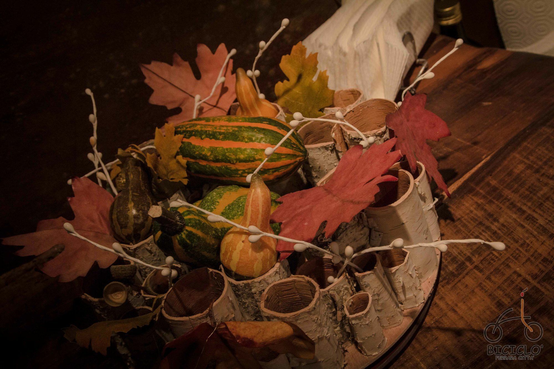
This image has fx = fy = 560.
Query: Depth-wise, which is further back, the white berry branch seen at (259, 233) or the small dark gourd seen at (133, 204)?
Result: The small dark gourd
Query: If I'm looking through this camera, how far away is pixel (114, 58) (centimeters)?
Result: 77.8 centimeters
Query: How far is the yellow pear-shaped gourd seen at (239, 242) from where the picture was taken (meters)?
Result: 0.540 meters
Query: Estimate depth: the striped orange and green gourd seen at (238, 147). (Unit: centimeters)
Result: 63.0 centimeters
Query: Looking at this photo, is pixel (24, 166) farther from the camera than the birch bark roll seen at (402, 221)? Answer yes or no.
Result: Yes
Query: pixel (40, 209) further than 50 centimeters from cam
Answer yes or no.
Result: Yes
